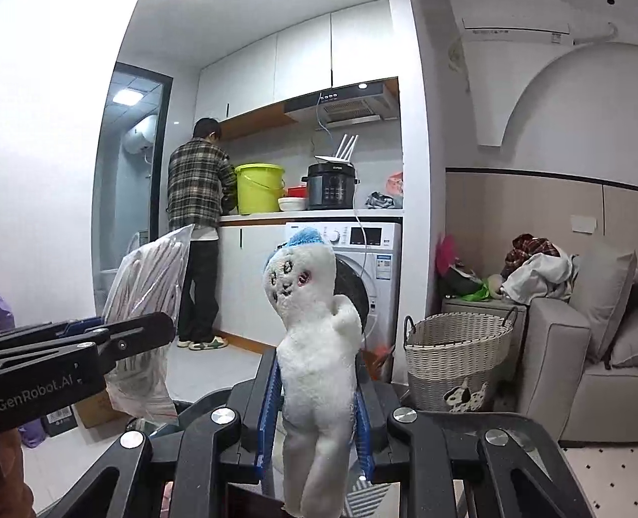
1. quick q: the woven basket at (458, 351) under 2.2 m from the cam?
yes
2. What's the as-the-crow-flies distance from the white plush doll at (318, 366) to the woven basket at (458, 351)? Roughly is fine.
The white plush doll at (318, 366) and the woven basket at (458, 351) are 1.0 m apart.
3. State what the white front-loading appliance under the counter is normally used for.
washing clothes
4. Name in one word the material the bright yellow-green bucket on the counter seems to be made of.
plastic
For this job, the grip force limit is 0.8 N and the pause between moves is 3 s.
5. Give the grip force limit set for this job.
0.8 N
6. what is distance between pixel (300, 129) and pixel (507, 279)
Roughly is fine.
The direct distance between pixel (300, 129) and pixel (507, 279) works out to 1.7 m.
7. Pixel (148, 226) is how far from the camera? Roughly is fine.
The image puts pixel (148, 226) at a depth of 2.1 m.
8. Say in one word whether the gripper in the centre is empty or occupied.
occupied
